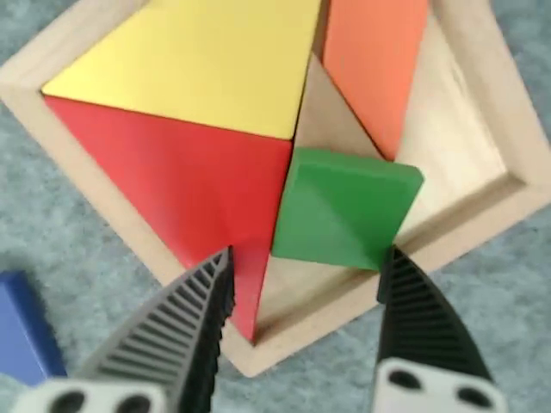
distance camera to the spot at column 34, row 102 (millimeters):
107
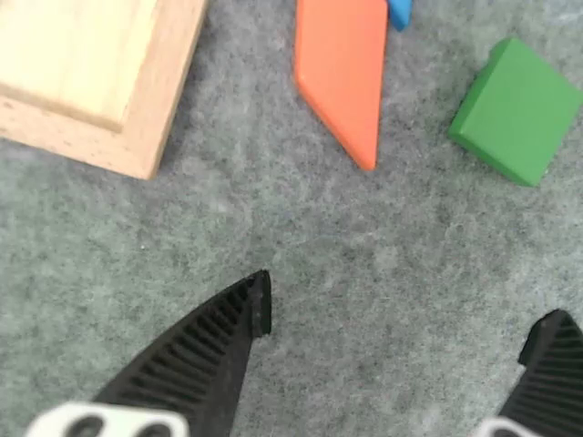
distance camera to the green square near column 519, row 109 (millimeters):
133
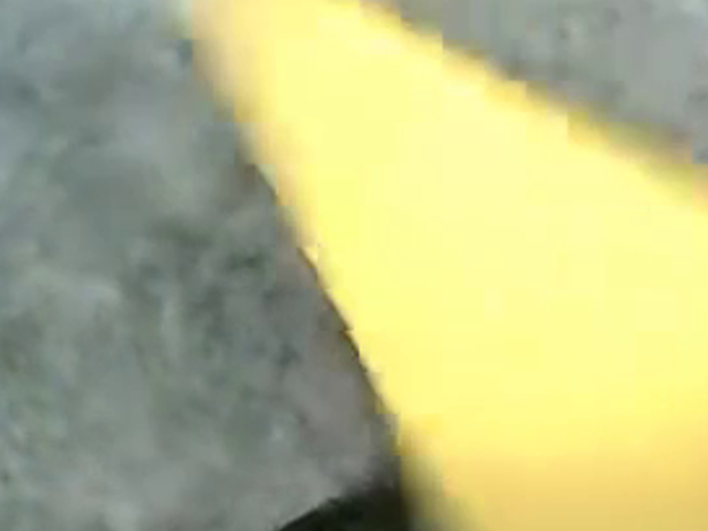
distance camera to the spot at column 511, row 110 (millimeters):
90
